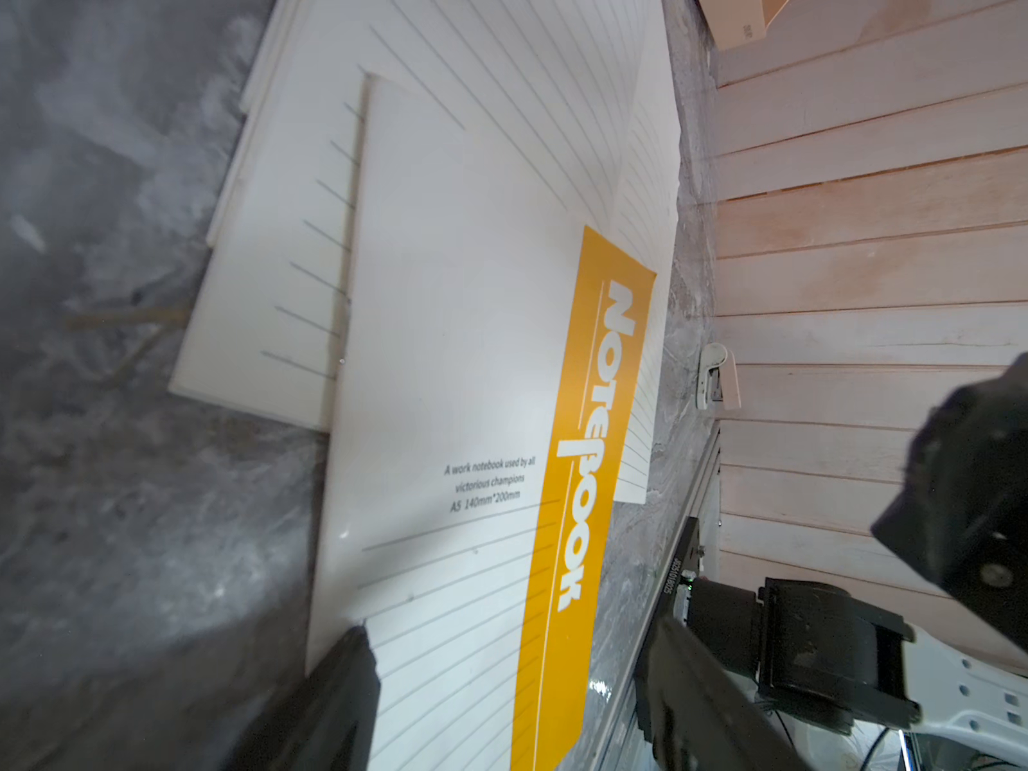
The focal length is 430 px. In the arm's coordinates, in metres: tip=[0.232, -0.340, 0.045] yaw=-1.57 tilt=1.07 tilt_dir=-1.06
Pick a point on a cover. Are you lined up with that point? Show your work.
Cover: at (462, 335)
Where the gripper would land, going straight down: (414, 602)
Offset right in the image ≈ 0.010 m
Offset up in the image ≈ 0.065 m
Image right, in the arm's axes = (cos(yaw), sin(yaw)) = (cos(-1.57), sin(-1.57)) = (0.001, -1.000)
Image up, in the arm's axes = (-sin(yaw), cos(yaw)) = (1.000, 0.001)
Move = offset right · image right + offset up · image up = 0.010 · (0.001, -1.000) + 0.065 · (1.000, 0.001) = (0.065, -0.010) m
Goal = tip + move = (0.232, -0.340) + (0.065, -0.010) = (0.297, -0.350) m
Distance to move = √(0.065² + (-0.010)²) = 0.066 m
Lined up (within 0.02 m)? 0.066 ≥ 0.02, so no
